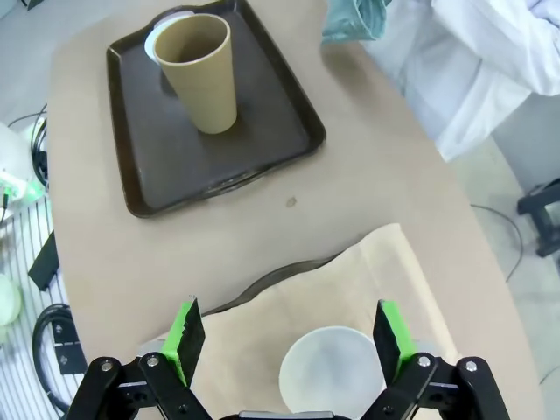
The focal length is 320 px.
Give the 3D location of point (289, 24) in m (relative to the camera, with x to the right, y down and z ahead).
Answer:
(0.010, -0.352, 0.506)

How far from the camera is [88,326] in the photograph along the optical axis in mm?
366

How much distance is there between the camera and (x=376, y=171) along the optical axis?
0.420m

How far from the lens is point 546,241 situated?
119.0cm

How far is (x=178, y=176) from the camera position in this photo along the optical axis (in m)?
0.419

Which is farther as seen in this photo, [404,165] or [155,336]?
[404,165]

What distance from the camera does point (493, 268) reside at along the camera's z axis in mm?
382

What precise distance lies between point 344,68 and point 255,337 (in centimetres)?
42.1

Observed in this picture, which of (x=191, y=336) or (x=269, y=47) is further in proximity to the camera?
(x=269, y=47)

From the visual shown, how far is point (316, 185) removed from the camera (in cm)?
41.6

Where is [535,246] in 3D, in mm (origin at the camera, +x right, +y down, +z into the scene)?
(1286, 148, 1256)

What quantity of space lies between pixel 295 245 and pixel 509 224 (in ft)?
4.643

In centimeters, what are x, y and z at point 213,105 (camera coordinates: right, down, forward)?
(-8.5, -13.4, 36.0)

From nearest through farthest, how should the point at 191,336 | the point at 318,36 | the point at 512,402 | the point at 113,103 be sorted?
1. the point at 191,336
2. the point at 512,402
3. the point at 113,103
4. the point at 318,36

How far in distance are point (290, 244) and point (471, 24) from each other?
365mm

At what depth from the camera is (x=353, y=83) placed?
1.518 ft

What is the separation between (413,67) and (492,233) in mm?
1145

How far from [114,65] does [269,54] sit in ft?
0.943

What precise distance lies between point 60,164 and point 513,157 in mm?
1905

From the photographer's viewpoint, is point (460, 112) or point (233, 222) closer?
point (233, 222)

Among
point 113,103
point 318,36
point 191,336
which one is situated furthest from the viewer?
point 318,36

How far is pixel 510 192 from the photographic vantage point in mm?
1332

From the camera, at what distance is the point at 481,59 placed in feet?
1.251
